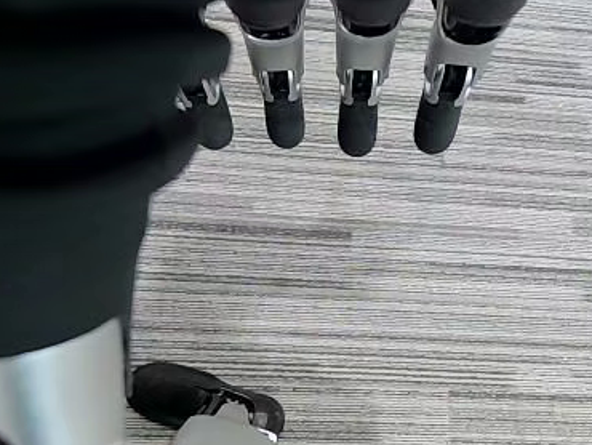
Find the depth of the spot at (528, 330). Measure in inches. 24.3 in.
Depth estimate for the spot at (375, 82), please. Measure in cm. 17.9 cm.
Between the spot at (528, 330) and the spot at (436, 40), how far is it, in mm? 576 mm.
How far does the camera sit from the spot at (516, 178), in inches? 27.0 in.
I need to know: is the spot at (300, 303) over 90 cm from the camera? Nope.
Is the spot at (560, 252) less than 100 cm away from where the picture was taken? Yep.
